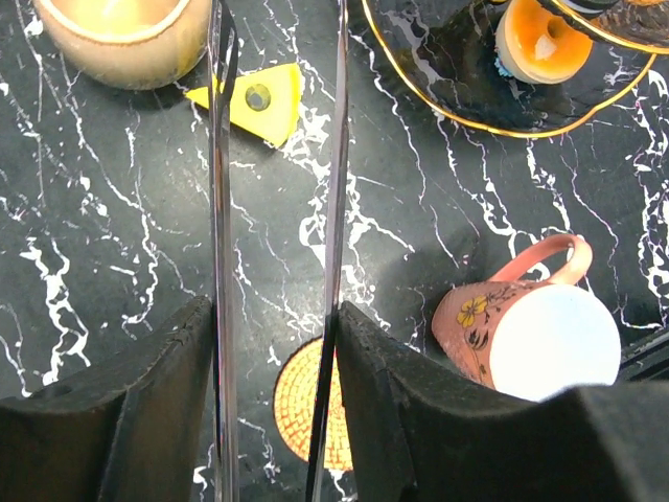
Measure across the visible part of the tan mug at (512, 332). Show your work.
Actual span ≈ 9.3 cm
Edges: (448, 354), (601, 303)
Span in the image = sqrt((601 - 448)^2 + (354 - 303)^2) = 161 px
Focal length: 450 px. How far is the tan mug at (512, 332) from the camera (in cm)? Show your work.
Distance from the camera = focal length * actual span / span in the image = 450 * 9.3 / 161 = 26.0 cm
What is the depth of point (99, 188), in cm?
31.6
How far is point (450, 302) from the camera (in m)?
0.326
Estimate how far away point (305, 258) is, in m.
0.338
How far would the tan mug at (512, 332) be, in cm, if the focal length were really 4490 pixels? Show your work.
Distance from the camera = focal length * actual span / span in the image = 4490 * 9.3 / 161 = 259.4 cm
